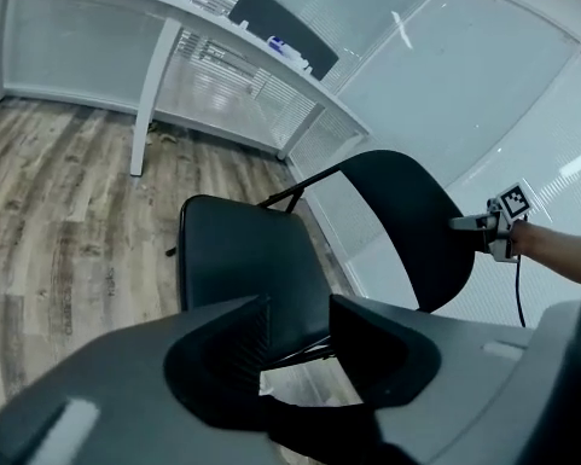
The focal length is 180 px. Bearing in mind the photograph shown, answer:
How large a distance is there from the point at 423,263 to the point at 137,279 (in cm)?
84.9

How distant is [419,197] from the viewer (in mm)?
380

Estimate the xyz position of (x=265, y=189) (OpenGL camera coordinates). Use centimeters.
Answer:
(-18.2, 30.6, -125.4)

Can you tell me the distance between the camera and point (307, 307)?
0.42 meters

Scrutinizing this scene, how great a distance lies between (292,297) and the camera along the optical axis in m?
0.41

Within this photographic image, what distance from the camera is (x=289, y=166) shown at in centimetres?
166.2

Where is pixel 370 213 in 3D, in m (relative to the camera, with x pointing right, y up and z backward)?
(0.527, 0.121, -1.135)

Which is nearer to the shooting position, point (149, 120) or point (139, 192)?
point (149, 120)

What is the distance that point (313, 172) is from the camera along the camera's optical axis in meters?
1.50

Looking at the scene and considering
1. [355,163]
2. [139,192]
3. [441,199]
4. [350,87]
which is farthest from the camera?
[350,87]

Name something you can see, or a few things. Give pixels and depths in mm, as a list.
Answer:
- seat (240, 266): 377 mm

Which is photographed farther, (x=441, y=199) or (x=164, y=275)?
(x=164, y=275)

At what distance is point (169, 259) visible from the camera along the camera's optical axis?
25.46 inches

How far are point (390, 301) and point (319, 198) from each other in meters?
0.92

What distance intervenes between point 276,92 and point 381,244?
52.18 inches

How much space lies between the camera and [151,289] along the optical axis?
21.72 inches

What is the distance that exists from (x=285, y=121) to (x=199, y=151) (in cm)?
79.1

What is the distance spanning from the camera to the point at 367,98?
1.06m
